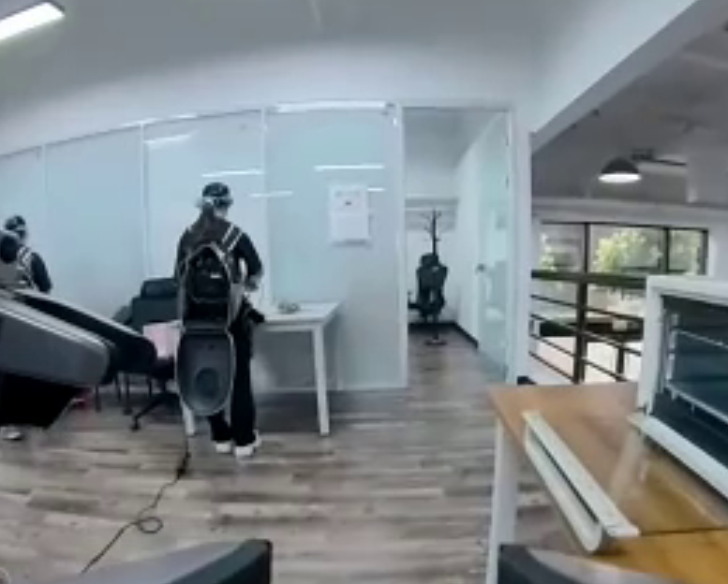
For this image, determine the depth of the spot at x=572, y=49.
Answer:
2.590 metres
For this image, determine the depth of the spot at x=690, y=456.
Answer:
0.465 metres
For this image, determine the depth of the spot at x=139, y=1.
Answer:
3.278 metres
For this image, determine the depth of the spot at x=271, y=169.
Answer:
3.553 metres
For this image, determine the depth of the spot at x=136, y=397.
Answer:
3.395 metres
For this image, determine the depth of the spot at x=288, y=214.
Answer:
3.564 metres
